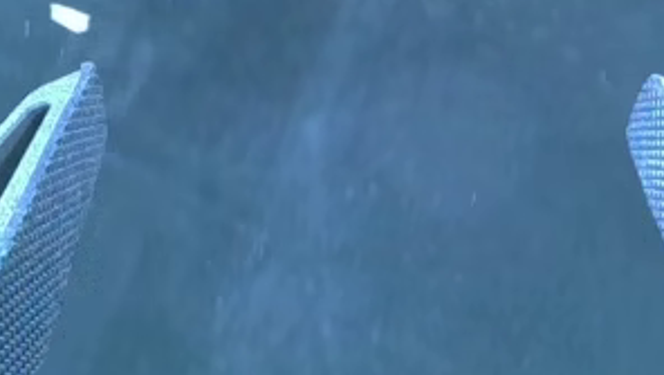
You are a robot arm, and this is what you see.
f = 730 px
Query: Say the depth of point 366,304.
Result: 15.0in
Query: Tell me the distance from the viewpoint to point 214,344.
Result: 14.8in
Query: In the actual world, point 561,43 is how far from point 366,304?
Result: 7.0in
